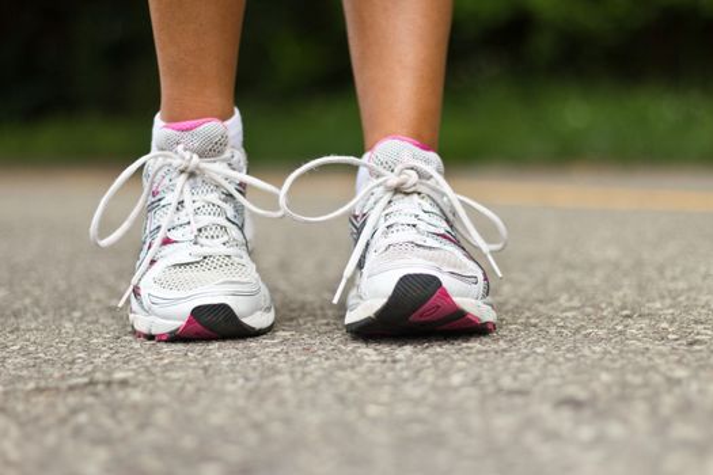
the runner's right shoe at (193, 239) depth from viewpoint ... 1.28 m
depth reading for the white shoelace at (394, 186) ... 1.27 m
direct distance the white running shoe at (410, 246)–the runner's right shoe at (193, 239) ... 0.17 m
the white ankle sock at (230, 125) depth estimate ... 1.32 m
